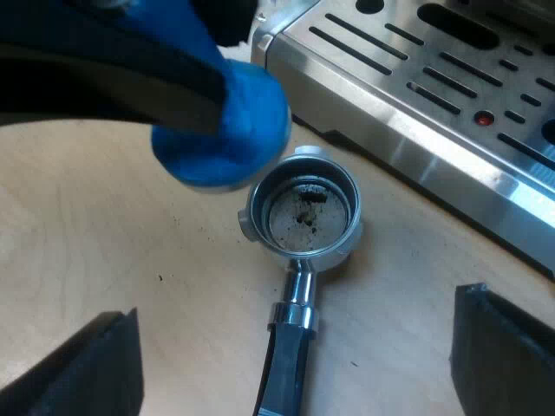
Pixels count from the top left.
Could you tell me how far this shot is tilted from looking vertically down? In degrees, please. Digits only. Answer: 32
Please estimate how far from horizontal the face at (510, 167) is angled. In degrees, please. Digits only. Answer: 8
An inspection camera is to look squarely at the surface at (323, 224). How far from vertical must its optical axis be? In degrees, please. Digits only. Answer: 7
